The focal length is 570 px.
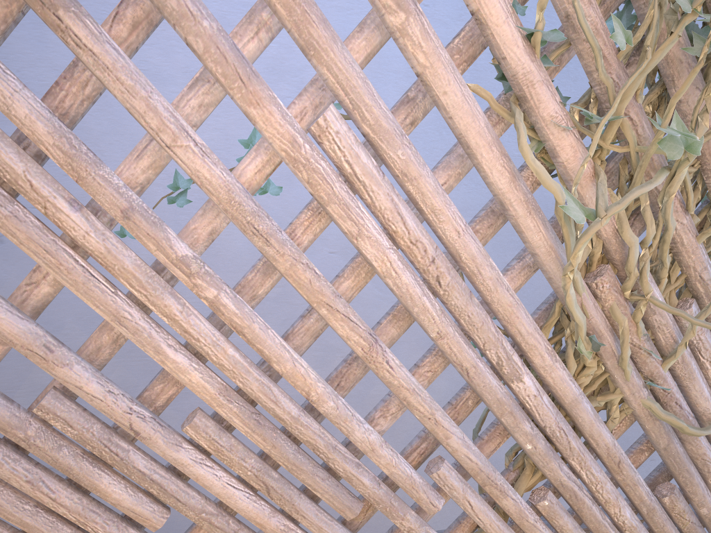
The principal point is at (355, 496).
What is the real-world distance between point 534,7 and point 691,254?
162 cm

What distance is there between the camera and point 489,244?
2071 millimetres

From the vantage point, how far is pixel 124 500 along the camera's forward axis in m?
0.64

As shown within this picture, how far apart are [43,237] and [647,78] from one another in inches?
28.7

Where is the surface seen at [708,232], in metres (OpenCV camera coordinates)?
(0.45, -0.33, 0.72)

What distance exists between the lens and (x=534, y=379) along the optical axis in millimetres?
752

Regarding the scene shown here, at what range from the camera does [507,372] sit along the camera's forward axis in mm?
731

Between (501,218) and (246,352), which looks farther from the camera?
(246,352)

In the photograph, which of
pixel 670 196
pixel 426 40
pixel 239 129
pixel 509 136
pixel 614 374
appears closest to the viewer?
pixel 426 40

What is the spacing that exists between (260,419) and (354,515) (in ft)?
0.59

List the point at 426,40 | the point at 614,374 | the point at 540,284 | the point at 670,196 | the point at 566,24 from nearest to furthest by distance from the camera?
the point at 426,40
the point at 566,24
the point at 670,196
the point at 614,374
the point at 540,284

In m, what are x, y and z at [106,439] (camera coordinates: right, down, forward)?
(-0.27, -0.06, 0.61)

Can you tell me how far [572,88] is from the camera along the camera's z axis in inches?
75.5

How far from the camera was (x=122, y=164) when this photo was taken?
1.87 ft

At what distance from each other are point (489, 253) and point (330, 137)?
1.69 metres

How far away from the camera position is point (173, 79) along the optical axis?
5.54 feet

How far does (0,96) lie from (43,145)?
0.04 metres

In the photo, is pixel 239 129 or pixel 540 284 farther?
pixel 540 284

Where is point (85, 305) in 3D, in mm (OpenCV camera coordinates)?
(-892, -628, 1885)

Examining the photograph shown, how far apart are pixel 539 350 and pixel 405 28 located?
0.37 meters

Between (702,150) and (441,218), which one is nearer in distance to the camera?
(441,218)

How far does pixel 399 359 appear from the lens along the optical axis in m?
2.18

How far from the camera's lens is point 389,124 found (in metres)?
0.57
